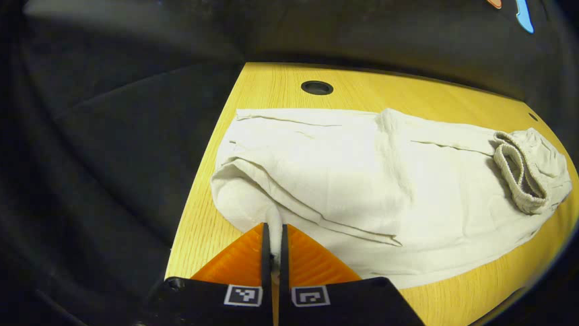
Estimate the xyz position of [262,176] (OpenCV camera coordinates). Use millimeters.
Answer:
(-24, 13, 188)

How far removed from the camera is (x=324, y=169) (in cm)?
19.8

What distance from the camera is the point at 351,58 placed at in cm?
39.0

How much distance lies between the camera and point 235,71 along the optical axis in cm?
39.9

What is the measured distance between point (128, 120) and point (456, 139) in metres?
0.544

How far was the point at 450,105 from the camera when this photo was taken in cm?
33.6

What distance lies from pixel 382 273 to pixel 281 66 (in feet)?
1.443

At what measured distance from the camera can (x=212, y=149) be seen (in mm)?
230

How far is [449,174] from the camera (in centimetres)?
19.6

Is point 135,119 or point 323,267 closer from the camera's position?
point 323,267

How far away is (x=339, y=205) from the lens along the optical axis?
17.6cm

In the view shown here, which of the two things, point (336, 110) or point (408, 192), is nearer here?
point (408, 192)

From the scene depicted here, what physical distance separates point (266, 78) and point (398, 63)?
302 mm

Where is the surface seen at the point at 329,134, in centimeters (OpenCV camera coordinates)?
(4.6, -3.7, 24.2)

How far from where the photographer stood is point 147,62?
0.282 metres

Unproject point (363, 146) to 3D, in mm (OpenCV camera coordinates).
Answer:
(82, -19, 228)

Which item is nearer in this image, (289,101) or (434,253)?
(434,253)

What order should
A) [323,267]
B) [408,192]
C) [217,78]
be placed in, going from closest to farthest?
[323,267] < [408,192] < [217,78]

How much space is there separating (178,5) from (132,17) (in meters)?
0.087

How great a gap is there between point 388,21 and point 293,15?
0.634 feet

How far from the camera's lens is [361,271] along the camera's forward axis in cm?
13.7

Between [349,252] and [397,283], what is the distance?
0.170 ft

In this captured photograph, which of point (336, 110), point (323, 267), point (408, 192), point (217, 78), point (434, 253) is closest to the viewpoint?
point (323, 267)
